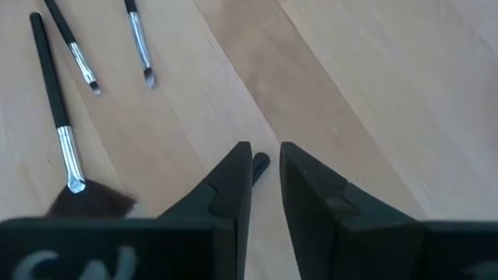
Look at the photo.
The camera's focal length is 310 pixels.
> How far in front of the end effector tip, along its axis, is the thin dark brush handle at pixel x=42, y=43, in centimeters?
Approximately 10.5 centimeters.
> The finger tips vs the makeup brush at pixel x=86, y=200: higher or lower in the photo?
In the photo, the finger tips appear higher than the makeup brush at pixel x=86, y=200.
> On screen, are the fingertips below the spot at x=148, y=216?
No.
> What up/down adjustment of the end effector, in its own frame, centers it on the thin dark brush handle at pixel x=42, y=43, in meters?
Move the gripper 0.026 meters up.
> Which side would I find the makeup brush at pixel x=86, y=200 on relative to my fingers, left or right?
Left, that's it.
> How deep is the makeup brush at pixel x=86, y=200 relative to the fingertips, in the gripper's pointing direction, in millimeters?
51 millimeters in the pointing direction.
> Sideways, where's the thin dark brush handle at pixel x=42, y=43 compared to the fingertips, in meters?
It's 0.140 meters left.
